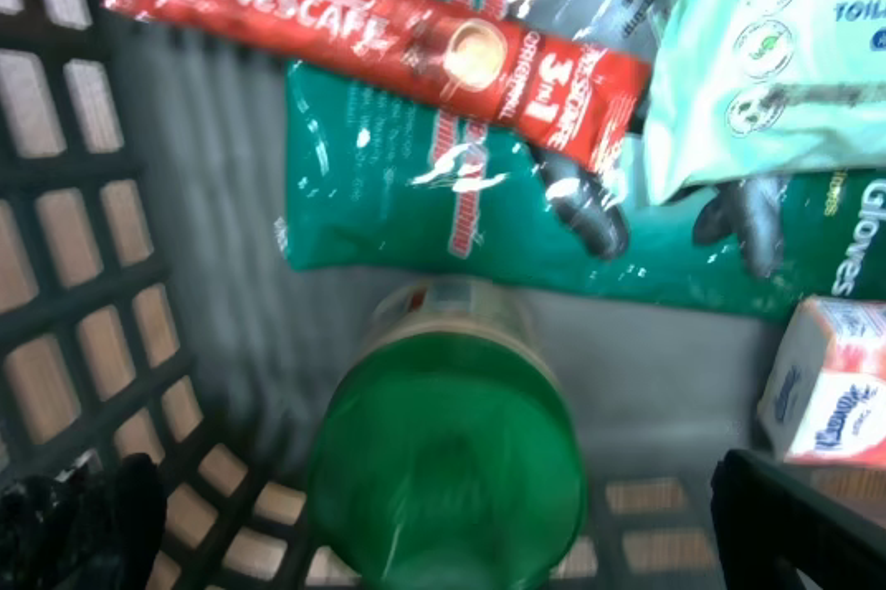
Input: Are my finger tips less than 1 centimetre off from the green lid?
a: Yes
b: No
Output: b
